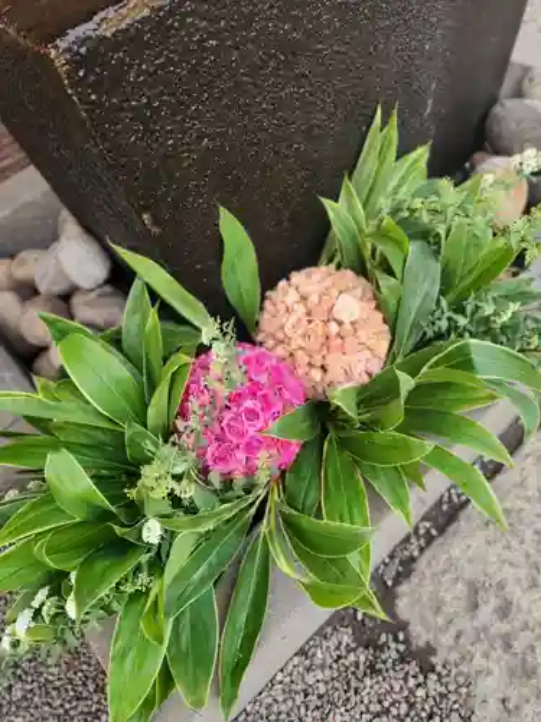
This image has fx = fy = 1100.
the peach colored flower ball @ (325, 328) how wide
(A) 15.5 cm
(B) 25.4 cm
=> A
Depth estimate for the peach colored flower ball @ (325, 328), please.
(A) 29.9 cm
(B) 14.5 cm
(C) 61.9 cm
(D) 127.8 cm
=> D
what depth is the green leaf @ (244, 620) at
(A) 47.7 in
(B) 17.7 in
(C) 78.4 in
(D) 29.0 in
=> A
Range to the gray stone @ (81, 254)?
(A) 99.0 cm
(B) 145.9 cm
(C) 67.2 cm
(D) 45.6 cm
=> B
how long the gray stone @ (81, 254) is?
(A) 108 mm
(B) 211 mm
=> A
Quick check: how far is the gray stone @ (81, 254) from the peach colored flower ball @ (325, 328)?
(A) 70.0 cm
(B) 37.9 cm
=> B
